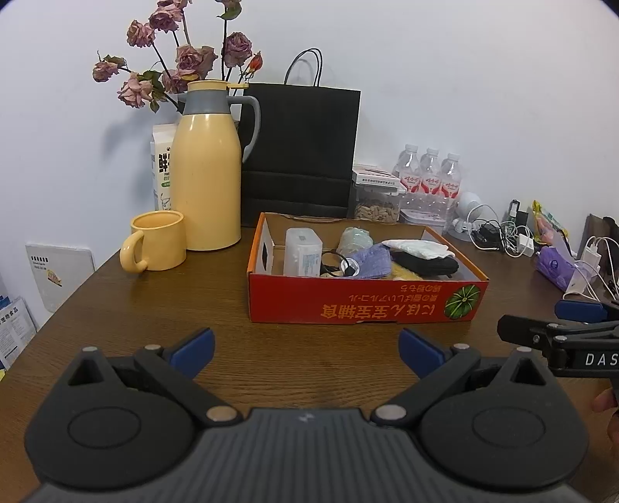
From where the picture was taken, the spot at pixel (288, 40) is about 57.1 centimetres away.
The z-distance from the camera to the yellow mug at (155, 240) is 41.6 centimetres.
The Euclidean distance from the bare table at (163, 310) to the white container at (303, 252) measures 20.8 centimetres.
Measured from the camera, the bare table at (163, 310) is 35.3 centimetres away.
